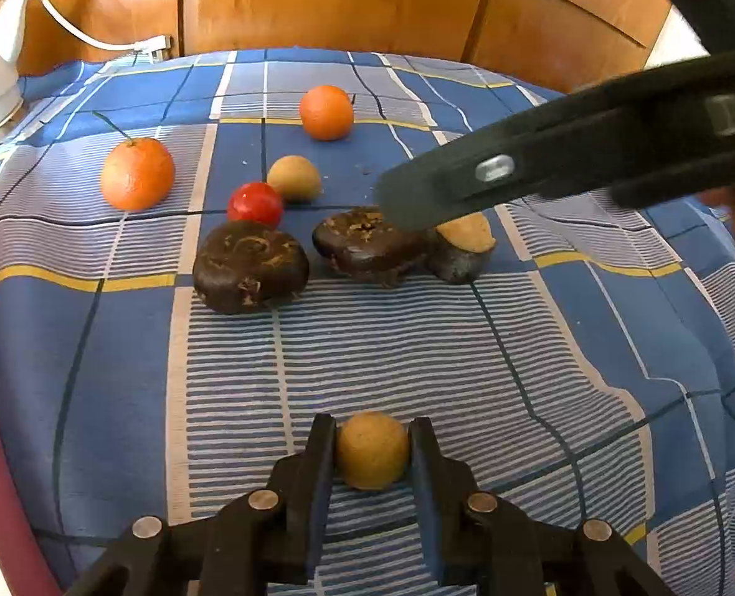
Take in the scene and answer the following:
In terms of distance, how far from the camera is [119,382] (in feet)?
0.374

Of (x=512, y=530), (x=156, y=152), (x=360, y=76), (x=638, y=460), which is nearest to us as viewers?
(x=512, y=530)

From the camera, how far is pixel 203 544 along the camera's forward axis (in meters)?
0.062

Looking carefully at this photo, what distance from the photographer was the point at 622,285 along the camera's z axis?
0.207 meters

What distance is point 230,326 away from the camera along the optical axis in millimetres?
140

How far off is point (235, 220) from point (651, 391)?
205 millimetres

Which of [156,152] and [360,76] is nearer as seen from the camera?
[156,152]

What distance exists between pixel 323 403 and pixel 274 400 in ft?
0.056

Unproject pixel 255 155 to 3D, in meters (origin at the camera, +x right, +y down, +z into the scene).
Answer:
(-0.070, -0.091, 0.223)

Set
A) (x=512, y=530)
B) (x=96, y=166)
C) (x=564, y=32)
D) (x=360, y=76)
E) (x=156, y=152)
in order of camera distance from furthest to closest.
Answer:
(x=564, y=32) > (x=360, y=76) > (x=96, y=166) > (x=156, y=152) > (x=512, y=530)

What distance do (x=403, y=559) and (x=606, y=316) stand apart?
0.548 feet

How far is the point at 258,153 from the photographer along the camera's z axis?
0.225 m

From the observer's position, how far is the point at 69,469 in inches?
3.16

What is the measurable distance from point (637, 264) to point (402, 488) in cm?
24.1

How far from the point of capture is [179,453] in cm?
10.4

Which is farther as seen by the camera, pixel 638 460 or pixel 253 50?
pixel 253 50

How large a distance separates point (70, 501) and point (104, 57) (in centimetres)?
51.1

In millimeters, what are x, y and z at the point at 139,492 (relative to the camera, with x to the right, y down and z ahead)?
(-70, 58, 91)

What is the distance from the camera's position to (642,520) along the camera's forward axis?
104 millimetres

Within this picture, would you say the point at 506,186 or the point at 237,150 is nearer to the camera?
the point at 506,186

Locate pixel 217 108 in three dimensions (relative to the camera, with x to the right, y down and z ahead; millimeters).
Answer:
(-116, -150, 257)

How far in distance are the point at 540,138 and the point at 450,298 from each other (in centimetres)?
11.8

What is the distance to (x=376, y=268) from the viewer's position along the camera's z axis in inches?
5.72
